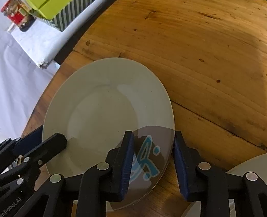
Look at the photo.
Depth estimate for the grey-green plate at x=100, y=105, please. [centimeters]
Maybe 15.8 centimeters.
Along the viewing direction, how far away is the spot at x=195, y=178? [centimeters]
6.9 centimeters or so.
What depth would a depth sensor at the camera report for the spot at x=136, y=188? [centimeters]
Close to 10.8 centimeters.
Please determine how far apart the grey-green plate at x=100, y=105 and the spot at x=136, y=188 are. [centimeters]
Somewhere around 8.7 centimeters.
What is the distance between the camera and the spot at x=150, y=24? [centimeters]
The depth is 18.0 centimeters.
I want to know how far the spot at x=59, y=91 is from the spot at x=74, y=49. [centimeters]
Best guess: 8.7 centimeters.
